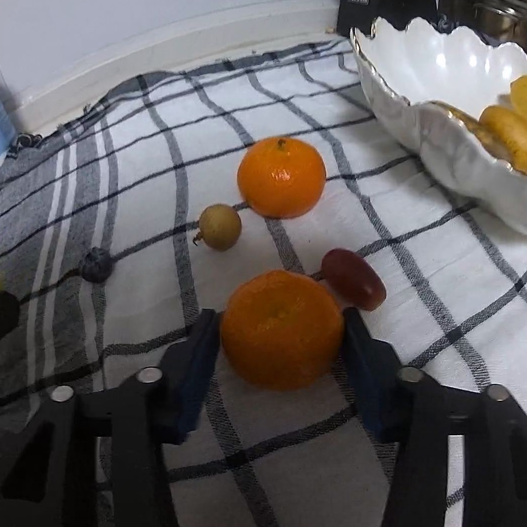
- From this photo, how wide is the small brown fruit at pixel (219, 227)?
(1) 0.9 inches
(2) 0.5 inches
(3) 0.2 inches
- (1)
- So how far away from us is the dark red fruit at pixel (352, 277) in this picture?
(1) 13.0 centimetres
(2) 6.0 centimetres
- (1)
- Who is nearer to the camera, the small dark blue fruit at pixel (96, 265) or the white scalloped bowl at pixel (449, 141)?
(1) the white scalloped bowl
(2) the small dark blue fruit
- (1)
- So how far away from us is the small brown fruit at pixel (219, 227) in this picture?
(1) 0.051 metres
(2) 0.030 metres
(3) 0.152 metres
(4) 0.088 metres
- (3)
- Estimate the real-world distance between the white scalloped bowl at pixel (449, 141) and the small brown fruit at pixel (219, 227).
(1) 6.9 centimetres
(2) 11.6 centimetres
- (2)
